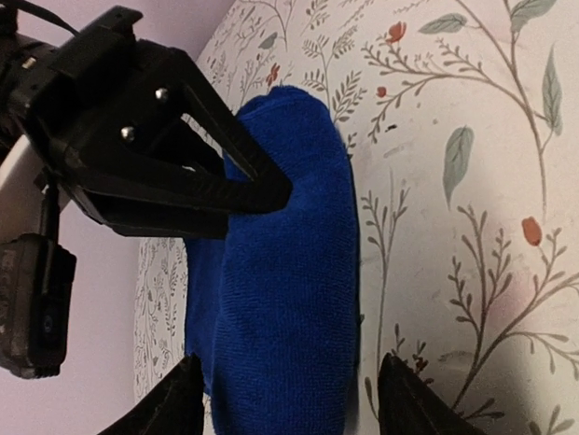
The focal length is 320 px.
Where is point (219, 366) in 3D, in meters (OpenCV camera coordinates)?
(-0.025, 0.053, 0.102)

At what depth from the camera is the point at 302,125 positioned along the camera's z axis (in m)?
0.134

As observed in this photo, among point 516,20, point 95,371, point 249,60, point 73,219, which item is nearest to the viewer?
point 516,20

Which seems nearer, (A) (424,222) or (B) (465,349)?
(B) (465,349)

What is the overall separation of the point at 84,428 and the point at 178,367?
527 millimetres

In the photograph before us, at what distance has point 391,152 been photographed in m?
0.118

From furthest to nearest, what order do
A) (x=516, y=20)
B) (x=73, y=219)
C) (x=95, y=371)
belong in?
1. (x=73, y=219)
2. (x=95, y=371)
3. (x=516, y=20)

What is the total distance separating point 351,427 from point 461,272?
7.4 centimetres

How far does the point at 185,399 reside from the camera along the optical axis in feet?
0.252

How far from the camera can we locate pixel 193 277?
23.4 centimetres

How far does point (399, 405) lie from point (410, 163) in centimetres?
8.1

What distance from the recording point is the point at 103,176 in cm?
9.4

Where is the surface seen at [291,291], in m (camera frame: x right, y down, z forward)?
(0.001, 0.026, 0.108)

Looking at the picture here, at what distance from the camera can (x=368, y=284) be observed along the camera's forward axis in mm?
115

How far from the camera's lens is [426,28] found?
0.362ft

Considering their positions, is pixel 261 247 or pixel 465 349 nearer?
pixel 465 349

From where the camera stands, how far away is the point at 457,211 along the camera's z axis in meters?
0.091

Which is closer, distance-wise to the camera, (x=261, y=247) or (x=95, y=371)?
(x=261, y=247)

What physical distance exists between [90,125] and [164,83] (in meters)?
0.033

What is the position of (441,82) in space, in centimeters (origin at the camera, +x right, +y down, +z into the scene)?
(5.7, -5.0, 10.3)

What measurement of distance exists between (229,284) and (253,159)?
0.048 m

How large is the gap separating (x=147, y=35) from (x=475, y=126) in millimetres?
580

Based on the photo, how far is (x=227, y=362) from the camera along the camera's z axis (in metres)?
0.101
